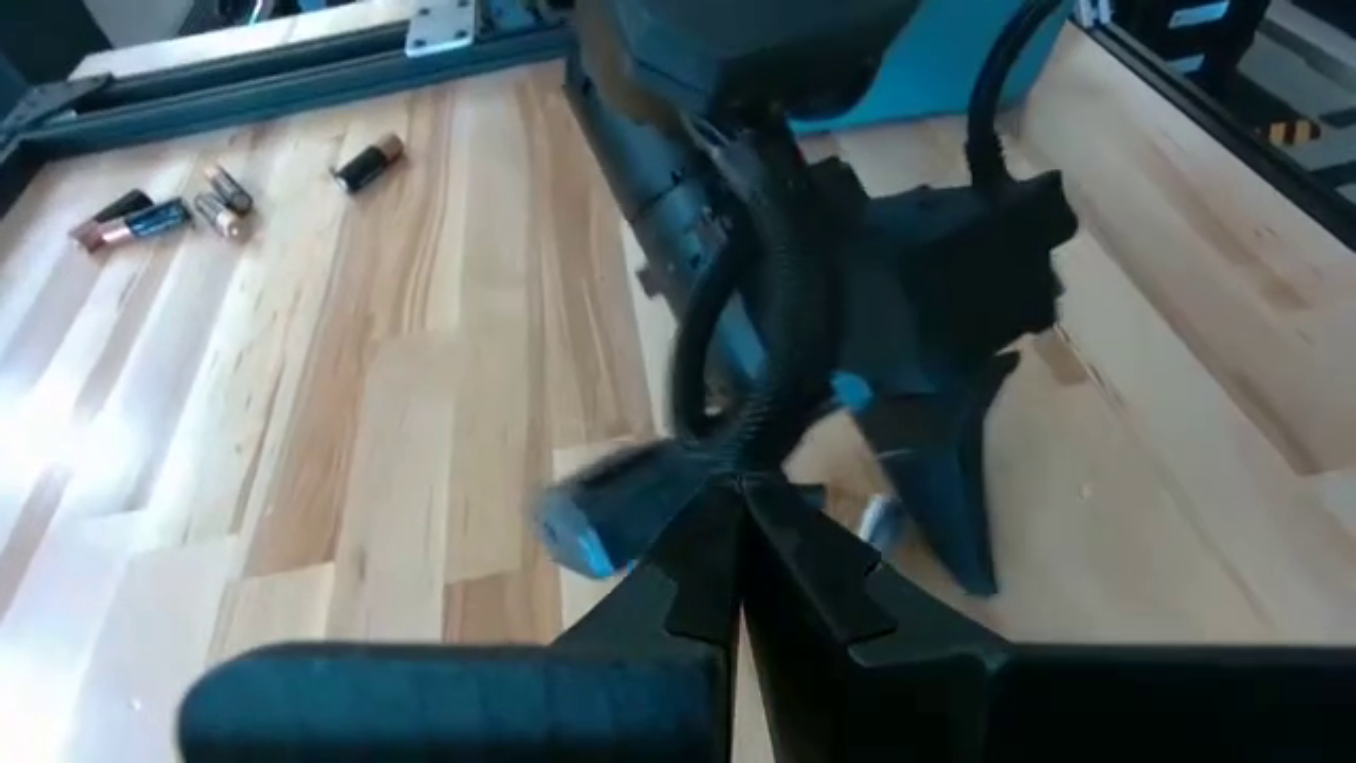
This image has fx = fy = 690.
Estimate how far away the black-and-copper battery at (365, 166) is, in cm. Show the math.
Physical size: about 4.8 cm
Endpoints: (340, 184), (401, 142)
Size in pixels = sqrt((401 - 340)^2 + (184 - 142)^2) = 74 px
Depth = focal length * physical size / size in pixels = 690 * 4.8 / 74 = 44.8 cm
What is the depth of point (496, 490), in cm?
27.7
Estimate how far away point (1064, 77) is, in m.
0.41
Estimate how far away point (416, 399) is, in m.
0.31
